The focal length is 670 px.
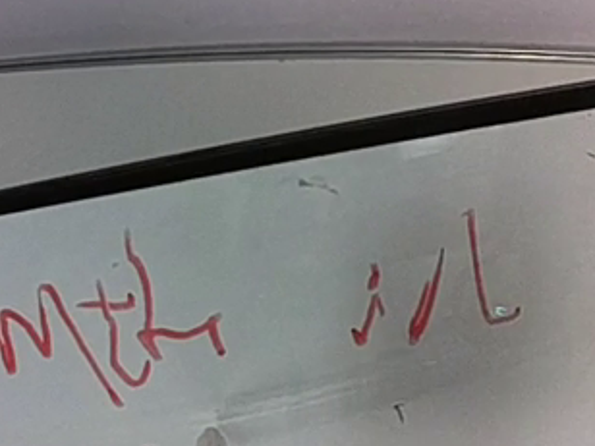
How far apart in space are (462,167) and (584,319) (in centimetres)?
5.9

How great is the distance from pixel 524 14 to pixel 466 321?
425 mm

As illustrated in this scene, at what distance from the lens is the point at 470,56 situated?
51.3 centimetres

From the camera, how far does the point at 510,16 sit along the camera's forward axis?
0.520 meters

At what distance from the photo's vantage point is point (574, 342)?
6.82 inches

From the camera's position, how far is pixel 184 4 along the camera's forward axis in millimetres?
589

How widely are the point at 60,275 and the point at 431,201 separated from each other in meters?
0.095

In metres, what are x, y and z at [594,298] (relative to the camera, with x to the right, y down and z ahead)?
(0.080, 0.020, 0.167)

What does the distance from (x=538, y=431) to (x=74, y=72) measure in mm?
543

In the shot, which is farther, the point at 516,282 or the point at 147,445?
the point at 147,445

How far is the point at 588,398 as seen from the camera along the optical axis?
0.183 meters

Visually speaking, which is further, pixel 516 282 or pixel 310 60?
pixel 310 60

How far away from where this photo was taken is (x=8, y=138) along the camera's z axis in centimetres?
55.4

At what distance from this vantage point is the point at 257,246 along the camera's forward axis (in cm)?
16.0

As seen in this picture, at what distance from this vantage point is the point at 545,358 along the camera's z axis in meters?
0.176

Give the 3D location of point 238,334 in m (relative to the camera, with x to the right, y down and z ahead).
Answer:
(-0.015, 0.029, 0.172)

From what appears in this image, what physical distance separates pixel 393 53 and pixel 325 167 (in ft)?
1.380

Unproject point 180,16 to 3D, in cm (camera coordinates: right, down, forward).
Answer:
(-10.8, -19.5, 60.0)

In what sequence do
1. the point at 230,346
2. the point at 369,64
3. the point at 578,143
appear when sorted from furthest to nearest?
1. the point at 369,64
2. the point at 230,346
3. the point at 578,143

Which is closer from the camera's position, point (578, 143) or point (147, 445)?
point (578, 143)

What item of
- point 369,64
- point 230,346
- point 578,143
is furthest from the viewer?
point 369,64

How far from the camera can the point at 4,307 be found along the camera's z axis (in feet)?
0.558

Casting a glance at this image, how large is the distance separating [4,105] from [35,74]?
4.7 centimetres
